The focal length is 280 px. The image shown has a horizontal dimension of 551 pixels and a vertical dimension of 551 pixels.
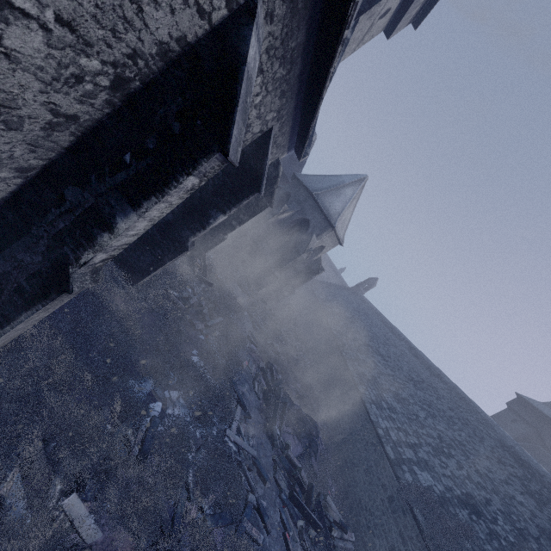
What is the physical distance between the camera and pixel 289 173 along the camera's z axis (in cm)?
2431

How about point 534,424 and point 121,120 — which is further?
point 534,424

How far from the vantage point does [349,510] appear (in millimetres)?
12414

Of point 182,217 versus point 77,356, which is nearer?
point 77,356

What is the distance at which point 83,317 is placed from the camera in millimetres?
5785

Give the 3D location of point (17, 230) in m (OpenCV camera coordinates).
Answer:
(-3.01, -0.53, 3.21)

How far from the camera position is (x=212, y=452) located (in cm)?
669

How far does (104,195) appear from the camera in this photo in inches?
123

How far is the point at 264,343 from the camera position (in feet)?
49.8

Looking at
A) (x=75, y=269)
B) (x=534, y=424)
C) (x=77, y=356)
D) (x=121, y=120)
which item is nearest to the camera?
(x=121, y=120)

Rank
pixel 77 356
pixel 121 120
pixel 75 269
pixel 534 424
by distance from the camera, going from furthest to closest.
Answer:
pixel 534 424, pixel 77 356, pixel 75 269, pixel 121 120

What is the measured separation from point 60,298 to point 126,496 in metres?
3.37

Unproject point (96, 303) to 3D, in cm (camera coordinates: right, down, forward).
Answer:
(-399, 63, 616)

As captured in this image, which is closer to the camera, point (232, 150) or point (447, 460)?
point (232, 150)

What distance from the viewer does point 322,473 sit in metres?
11.8

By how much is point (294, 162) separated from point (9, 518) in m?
25.3

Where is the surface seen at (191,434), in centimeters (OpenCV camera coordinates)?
(-206, 390, 677)

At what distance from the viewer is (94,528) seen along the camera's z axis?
3.93m

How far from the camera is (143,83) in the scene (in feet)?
9.29

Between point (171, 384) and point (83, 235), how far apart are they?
17.4 ft

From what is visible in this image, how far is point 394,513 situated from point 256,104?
15.2m

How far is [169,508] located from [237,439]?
3189 mm

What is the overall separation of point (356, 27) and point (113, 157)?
1249 cm
